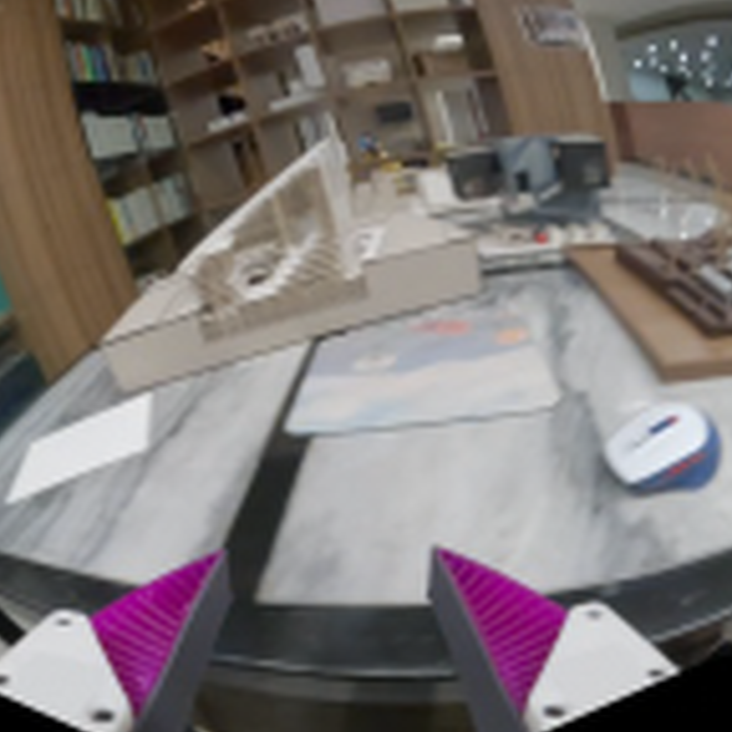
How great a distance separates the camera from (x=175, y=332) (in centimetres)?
55.8

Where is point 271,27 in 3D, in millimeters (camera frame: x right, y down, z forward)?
(-532, -2233, 2228)

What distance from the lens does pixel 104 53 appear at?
5.720ft

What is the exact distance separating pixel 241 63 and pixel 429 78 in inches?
49.69

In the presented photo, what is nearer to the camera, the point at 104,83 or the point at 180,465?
the point at 180,465

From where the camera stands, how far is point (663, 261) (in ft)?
1.707

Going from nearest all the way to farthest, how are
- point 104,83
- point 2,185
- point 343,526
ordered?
point 343,526 < point 2,185 < point 104,83

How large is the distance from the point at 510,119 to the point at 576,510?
2.754 metres

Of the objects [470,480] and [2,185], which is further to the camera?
[2,185]

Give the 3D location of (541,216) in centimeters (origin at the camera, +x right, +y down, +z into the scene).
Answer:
(33.9, -28.5, 76.7)

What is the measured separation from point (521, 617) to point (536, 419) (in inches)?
11.00

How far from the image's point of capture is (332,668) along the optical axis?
0.199m

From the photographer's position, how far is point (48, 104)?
1.361m

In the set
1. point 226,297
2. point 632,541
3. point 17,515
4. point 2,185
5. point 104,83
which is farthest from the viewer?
point 104,83

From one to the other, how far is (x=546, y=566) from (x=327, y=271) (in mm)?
445

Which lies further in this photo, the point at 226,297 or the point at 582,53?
the point at 582,53

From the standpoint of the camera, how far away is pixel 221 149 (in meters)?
3.100

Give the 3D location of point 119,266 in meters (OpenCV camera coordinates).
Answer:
(-1.176, -0.497, 1.880)

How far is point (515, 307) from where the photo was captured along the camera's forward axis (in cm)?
56.2

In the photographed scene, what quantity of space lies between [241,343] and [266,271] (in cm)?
12.7

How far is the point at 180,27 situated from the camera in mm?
2270

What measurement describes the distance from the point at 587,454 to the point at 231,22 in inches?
132.19

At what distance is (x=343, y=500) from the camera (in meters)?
0.322
